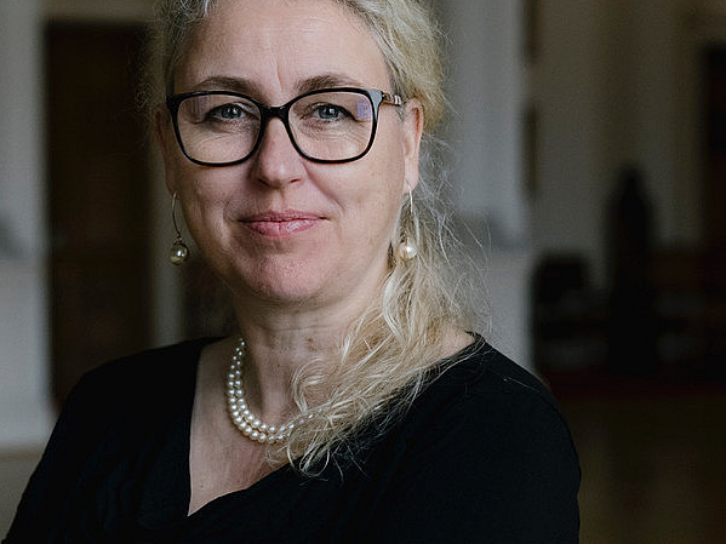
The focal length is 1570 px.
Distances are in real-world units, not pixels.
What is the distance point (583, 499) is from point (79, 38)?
745 cm

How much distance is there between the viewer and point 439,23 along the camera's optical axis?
1.80m

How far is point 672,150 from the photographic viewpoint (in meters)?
16.3

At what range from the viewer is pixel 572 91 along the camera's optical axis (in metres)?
15.8

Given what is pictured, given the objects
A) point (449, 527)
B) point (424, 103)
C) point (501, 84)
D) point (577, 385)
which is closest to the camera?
point (449, 527)

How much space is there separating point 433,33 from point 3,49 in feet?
28.9

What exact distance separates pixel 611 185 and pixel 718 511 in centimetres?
866

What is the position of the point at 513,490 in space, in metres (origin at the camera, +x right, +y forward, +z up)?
(0.14, 1.46, -0.20)

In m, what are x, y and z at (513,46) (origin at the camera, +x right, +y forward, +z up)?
(1.09, 11.57, 1.63)

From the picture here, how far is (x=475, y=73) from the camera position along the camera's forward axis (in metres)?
11.4

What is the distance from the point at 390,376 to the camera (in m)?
1.61

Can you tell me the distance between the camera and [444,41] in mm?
1878

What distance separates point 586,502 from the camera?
793 cm

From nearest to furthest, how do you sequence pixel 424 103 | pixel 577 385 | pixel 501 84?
pixel 424 103 < pixel 501 84 < pixel 577 385

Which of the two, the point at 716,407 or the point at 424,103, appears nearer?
the point at 424,103

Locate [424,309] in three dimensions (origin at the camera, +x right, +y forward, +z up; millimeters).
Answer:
(66, 1690, -41)

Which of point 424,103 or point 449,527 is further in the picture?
point 424,103

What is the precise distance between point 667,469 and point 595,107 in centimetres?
741

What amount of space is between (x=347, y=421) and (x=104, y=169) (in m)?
12.5

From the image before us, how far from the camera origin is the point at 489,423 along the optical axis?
4.98 ft

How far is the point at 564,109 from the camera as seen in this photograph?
621 inches

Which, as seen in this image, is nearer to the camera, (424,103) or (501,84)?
(424,103)

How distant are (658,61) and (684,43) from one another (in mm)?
351
